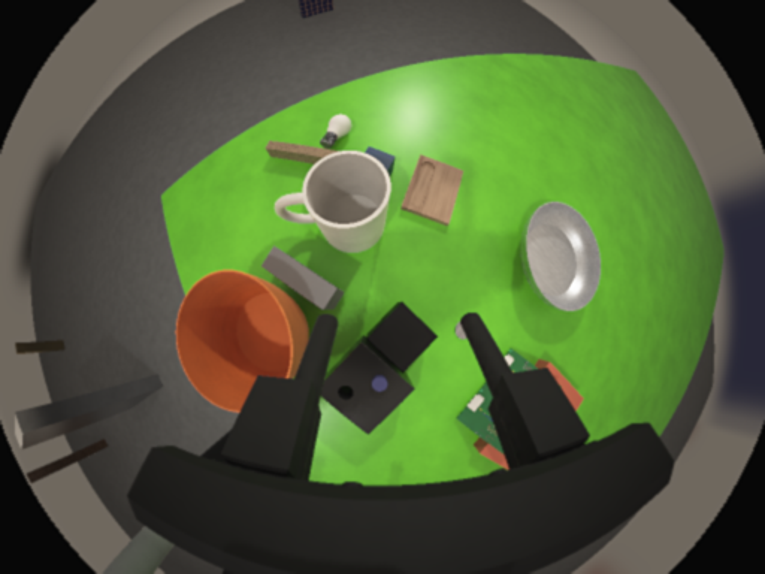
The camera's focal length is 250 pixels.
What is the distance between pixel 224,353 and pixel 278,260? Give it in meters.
0.122 m
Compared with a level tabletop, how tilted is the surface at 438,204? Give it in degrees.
0°
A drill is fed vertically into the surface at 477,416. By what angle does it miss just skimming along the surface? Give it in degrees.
64°
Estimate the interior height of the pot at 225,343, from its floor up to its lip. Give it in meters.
0.092 m
